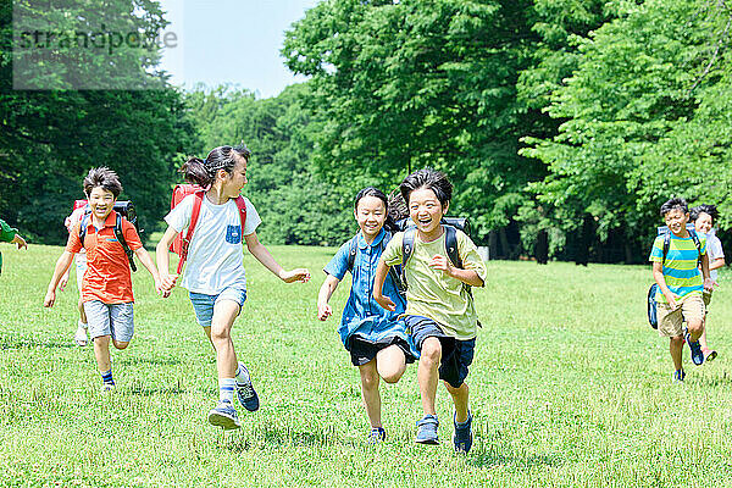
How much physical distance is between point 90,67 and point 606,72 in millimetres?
23957

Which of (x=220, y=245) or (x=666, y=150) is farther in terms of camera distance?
(x=666, y=150)

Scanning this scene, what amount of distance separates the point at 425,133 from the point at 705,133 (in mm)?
16784

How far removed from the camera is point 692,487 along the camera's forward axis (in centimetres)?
555

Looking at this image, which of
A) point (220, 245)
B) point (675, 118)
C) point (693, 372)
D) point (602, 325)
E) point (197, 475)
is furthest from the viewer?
point (675, 118)

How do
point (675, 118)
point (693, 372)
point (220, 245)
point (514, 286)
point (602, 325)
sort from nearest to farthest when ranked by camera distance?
point (220, 245) → point (693, 372) → point (602, 325) → point (514, 286) → point (675, 118)

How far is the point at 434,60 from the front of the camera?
134 feet

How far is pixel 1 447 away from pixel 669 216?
724 cm

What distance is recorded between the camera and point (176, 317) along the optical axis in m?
16.0

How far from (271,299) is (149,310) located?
4142 mm

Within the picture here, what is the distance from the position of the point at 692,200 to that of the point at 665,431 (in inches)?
1010

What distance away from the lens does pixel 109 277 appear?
8.60 metres

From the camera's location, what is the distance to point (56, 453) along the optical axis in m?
5.91

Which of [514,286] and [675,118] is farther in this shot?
[675,118]

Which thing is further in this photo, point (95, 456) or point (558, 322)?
point (558, 322)

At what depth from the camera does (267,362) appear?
35.4 ft

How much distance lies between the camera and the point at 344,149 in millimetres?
45969

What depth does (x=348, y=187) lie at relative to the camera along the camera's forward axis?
52.6 metres

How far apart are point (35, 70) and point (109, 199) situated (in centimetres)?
3331

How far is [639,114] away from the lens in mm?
33844

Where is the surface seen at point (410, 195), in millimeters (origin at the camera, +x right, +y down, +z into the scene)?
(315, -341, 6031)

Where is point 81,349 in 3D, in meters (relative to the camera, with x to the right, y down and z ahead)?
(-3.77, 1.40, 11.28)

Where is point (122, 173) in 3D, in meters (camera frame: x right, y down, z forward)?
(-13.08, -3.77, 45.78)
